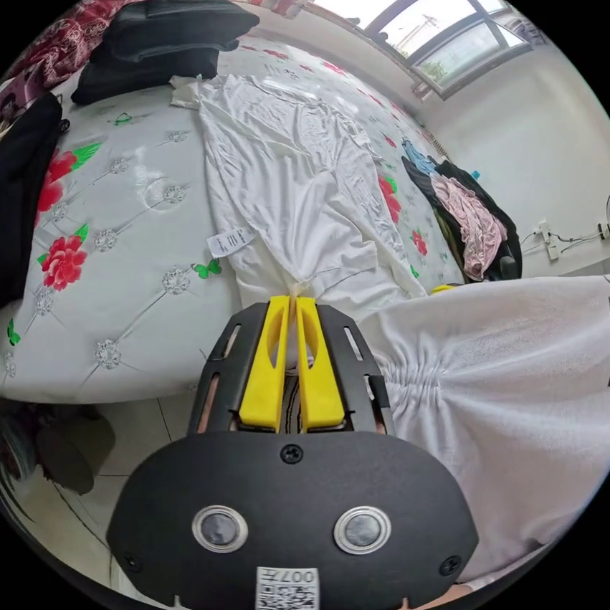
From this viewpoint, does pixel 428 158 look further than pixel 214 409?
Yes

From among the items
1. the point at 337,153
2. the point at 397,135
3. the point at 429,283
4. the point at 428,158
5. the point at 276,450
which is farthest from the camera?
the point at 428,158

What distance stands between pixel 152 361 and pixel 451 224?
1012mm

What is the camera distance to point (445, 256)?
2.131 feet

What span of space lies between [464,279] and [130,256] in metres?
1.070

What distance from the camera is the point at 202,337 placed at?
21.5 cm

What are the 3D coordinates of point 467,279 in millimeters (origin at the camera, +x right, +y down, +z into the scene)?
(722, -107, 720)

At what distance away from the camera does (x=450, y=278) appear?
2.061 feet

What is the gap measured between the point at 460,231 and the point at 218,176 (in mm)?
896

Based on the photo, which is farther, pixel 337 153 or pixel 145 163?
pixel 337 153

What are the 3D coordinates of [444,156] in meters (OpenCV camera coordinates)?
(1.371, -1.410, 1.349)

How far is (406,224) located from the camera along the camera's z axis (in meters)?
0.523

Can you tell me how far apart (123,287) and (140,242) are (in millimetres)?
63

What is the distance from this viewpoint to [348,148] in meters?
0.463

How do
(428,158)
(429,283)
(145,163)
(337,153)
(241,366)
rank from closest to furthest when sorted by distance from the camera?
1. (241,366)
2. (145,163)
3. (337,153)
4. (429,283)
5. (428,158)

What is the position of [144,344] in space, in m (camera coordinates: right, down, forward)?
(-0.179, 0.046, 0.179)

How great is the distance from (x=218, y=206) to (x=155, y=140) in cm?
20.0

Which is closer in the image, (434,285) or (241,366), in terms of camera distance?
(241,366)

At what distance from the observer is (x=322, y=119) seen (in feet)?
1.509

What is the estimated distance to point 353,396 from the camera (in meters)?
0.069

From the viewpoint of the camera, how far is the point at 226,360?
0.078 m

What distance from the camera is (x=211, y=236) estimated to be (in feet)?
0.811

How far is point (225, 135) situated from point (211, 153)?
66mm
